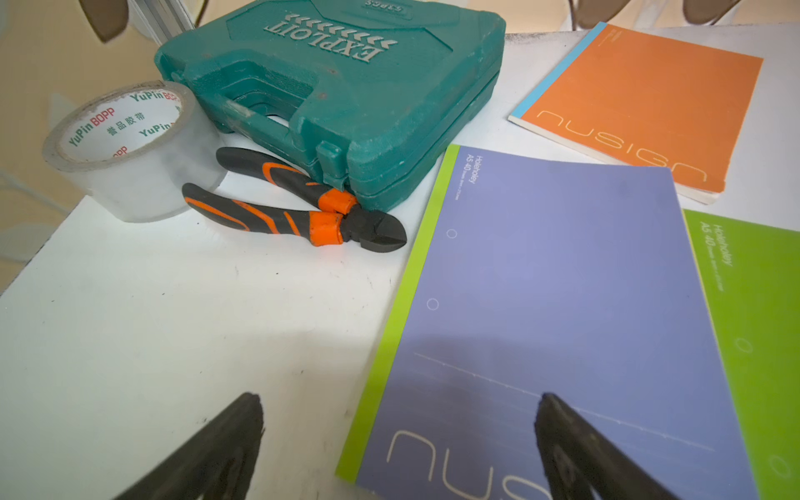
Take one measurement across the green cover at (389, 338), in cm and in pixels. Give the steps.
Real size: about 20.7 cm
Opposite edges: (344, 479), (452, 145)
Size in the image = sqrt((452 - 344)^2 + (479 - 145)^2) = 351 px
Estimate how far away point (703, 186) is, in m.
0.188
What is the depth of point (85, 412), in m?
0.138
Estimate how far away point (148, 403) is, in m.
0.138
